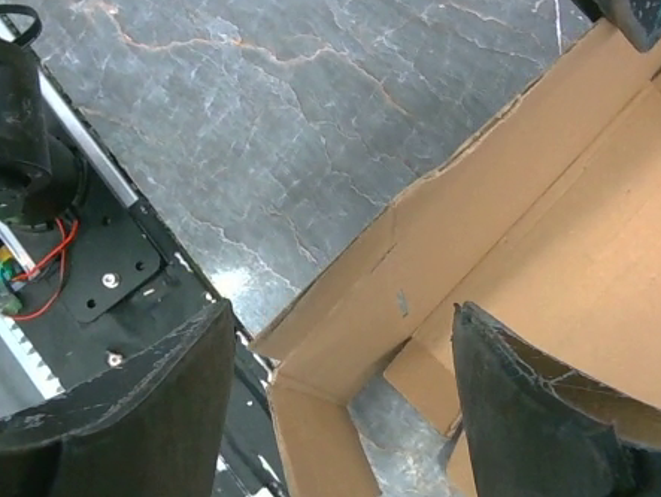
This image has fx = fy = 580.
[request] Estimate how far the point at (593, 290) lies from the point at (258, 60) in the physical scene.
[reply] 28.7 cm
[request] Tell me which of the point at (100, 282) and the point at (542, 439) is more distant from the lens.
[reply] the point at (100, 282)
[request] depth from camera for the point at (587, 388)
[reply] 8.9 cm
